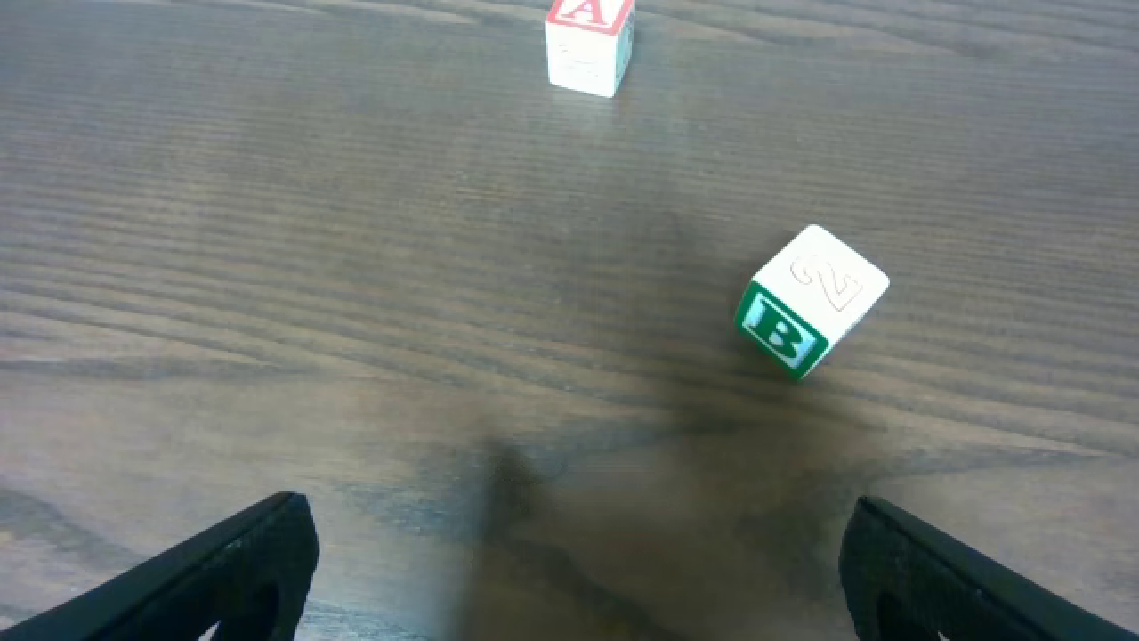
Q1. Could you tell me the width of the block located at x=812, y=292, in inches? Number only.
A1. 1.6

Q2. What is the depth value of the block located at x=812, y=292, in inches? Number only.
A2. 6.7

